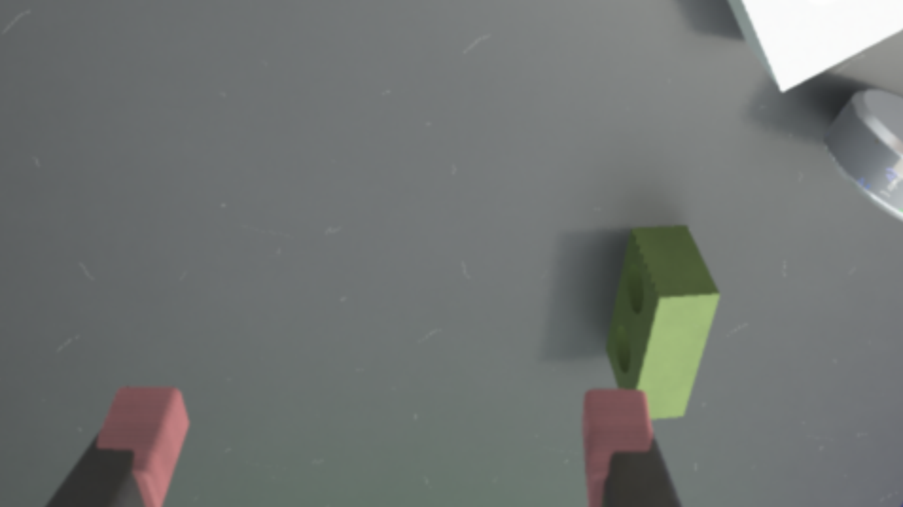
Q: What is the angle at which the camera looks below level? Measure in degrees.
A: 47
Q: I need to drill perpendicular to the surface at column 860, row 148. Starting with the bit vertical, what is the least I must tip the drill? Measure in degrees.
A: 76
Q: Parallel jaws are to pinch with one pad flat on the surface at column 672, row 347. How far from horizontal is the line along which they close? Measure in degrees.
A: 90
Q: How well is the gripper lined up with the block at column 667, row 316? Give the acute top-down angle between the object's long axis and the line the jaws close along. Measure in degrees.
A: 86
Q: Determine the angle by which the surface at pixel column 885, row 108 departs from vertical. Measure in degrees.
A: 0
